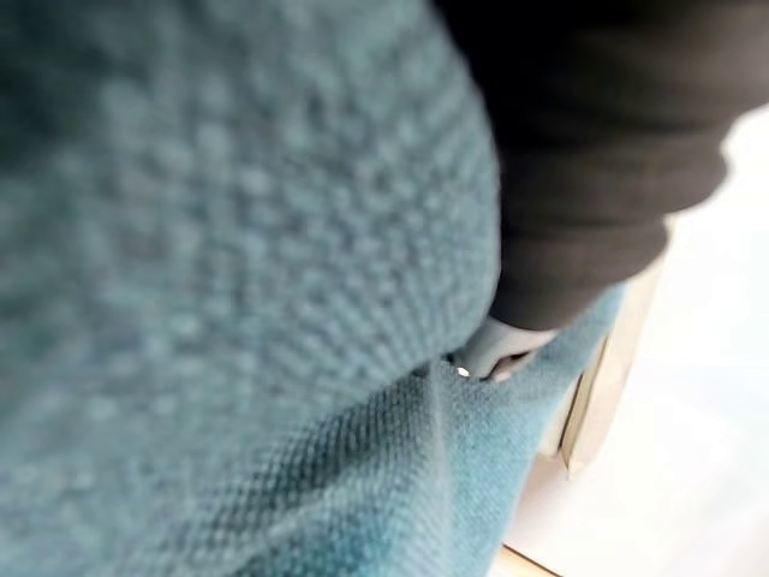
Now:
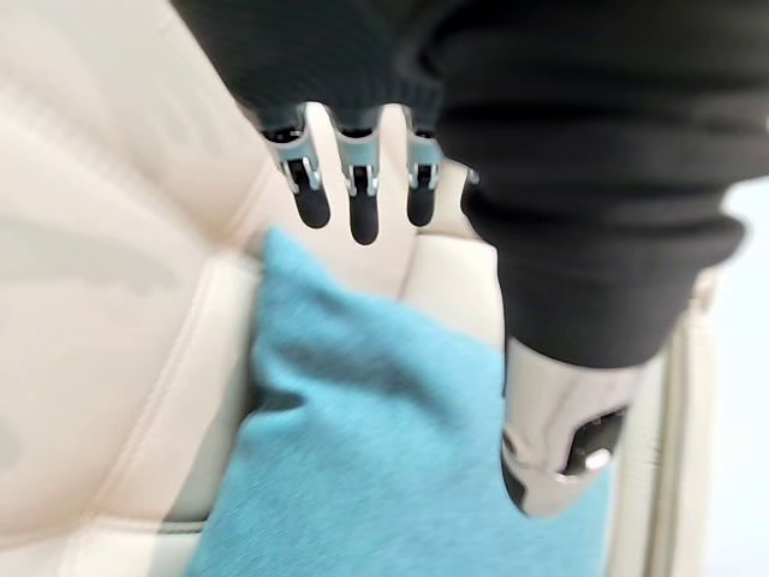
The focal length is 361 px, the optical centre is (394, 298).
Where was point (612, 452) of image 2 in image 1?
moved
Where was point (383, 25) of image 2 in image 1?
moved
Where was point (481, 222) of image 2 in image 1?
on the gripper
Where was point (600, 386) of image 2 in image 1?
moved
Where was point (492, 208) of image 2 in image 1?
on the gripper
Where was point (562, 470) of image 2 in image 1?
on the gripper
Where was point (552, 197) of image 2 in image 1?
on the gripper
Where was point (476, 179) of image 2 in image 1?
on the gripper
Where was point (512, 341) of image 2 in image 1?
on the gripper
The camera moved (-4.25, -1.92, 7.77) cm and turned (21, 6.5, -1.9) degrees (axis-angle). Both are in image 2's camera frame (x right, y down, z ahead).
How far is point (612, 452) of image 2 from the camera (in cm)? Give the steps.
In image 1: it moved, so can't triangulate
Depth by eye ≈ 7.3 cm
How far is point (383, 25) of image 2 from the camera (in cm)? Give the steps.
In image 1: it moved, so can't triangulate
Depth by eye ≈ 5.5 cm
